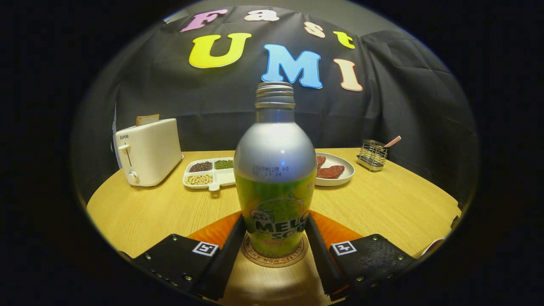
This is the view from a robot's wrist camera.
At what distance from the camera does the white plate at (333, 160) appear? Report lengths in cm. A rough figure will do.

41

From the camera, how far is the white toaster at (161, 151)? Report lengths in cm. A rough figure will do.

25

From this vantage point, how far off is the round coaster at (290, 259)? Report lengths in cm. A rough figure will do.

11

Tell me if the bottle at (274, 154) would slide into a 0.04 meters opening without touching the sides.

Nope.

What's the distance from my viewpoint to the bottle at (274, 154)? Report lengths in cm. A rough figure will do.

8

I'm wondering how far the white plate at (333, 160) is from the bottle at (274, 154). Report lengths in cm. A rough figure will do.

38

